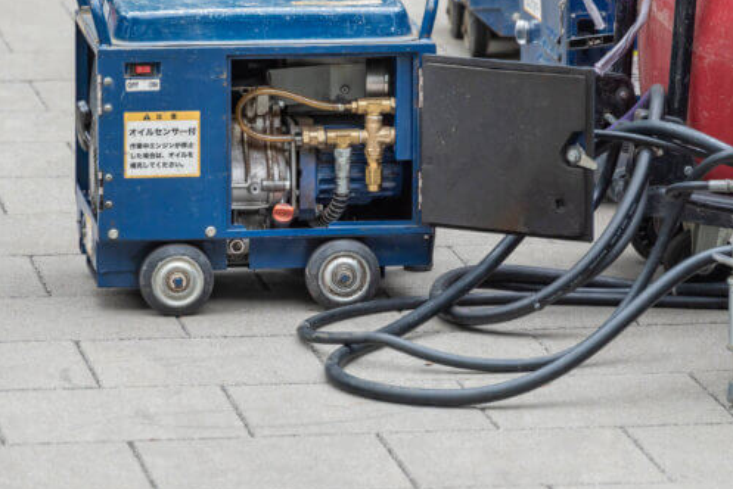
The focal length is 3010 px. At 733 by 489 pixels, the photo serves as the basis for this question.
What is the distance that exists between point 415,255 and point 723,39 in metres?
1.60

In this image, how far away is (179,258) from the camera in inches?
430

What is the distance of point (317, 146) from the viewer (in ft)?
35.9

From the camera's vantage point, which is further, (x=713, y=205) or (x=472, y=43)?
(x=472, y=43)

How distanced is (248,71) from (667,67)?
1562mm

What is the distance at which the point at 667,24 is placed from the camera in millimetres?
10962

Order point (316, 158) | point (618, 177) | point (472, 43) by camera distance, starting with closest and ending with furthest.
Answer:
point (316, 158) < point (618, 177) < point (472, 43)

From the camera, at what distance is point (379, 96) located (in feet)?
36.2

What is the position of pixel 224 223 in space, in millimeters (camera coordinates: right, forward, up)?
(-514, 10931, 78)

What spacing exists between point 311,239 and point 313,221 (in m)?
0.10

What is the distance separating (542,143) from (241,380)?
133cm

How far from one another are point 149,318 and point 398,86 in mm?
1253

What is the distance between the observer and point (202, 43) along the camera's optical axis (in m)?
10.6

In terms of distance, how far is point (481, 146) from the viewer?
1044 cm

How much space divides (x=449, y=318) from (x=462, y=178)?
1.96 ft

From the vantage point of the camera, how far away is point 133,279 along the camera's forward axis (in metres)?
11.1

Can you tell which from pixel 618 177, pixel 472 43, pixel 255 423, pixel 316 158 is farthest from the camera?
pixel 472 43

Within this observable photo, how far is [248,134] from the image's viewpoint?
35.9ft

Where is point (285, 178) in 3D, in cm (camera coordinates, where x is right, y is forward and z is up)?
(-30, 1107, 24)

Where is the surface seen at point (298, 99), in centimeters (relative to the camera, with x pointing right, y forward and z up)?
(-25, 1089, 53)

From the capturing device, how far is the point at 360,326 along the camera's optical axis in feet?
35.7

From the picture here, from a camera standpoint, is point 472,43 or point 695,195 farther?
point 472,43

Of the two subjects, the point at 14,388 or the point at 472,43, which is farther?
the point at 472,43
